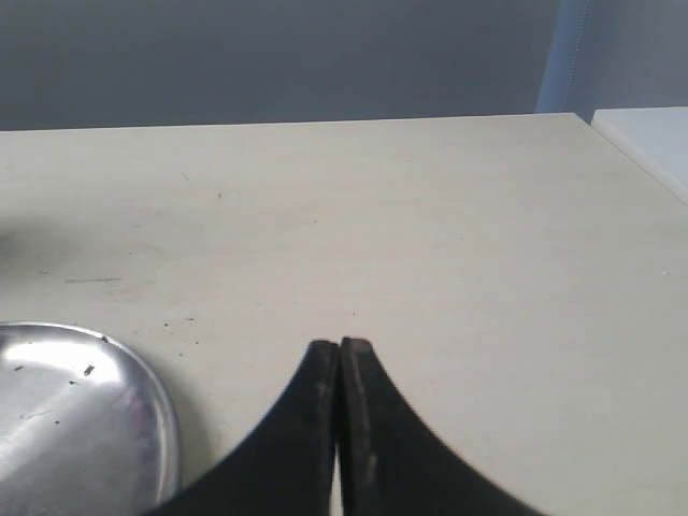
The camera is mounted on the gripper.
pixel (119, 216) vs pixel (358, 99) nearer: pixel (119, 216)
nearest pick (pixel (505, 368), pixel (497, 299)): pixel (505, 368)
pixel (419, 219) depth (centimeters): 49.5
